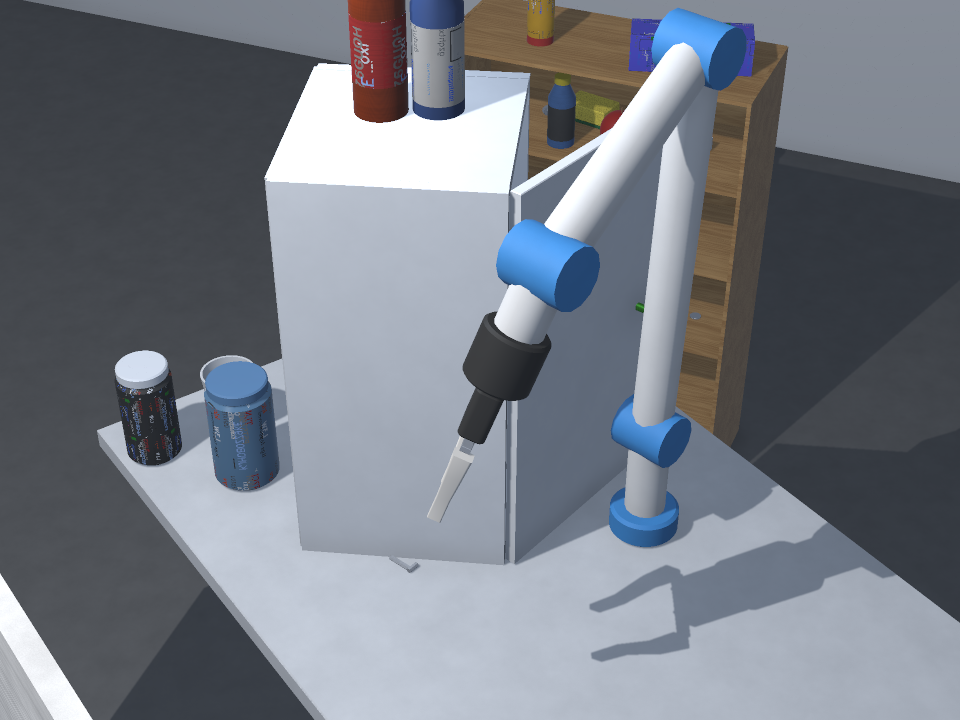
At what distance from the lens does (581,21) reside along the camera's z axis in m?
2.856

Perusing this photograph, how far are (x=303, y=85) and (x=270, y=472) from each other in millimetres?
2950

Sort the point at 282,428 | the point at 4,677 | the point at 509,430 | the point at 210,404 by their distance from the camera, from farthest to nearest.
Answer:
the point at 282,428 > the point at 210,404 > the point at 509,430 > the point at 4,677

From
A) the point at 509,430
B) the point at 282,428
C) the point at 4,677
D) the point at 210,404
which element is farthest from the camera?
the point at 282,428

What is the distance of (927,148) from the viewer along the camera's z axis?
415.6cm

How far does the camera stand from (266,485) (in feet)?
6.276

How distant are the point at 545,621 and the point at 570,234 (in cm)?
55.2

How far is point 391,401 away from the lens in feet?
5.467

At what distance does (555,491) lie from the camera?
1.804 m

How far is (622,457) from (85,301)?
214.5 centimetres

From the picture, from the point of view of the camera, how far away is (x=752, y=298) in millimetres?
3058

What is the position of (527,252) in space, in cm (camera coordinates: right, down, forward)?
(4.2, -9.6, 134.2)

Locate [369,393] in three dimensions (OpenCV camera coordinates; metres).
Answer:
(-0.122, 0.037, 1.663)

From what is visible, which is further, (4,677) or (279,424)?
(279,424)

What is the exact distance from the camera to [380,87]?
5.225 feet

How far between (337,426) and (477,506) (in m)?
0.191

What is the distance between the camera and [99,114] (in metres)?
4.509

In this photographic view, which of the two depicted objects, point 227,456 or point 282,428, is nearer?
point 227,456

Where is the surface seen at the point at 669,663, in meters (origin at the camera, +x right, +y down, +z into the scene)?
(0.211, 0.337, 1.671)

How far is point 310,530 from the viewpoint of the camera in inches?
70.71

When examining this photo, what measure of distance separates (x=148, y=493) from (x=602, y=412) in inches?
22.93

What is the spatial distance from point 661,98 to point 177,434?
833mm

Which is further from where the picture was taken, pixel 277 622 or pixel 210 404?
pixel 210 404
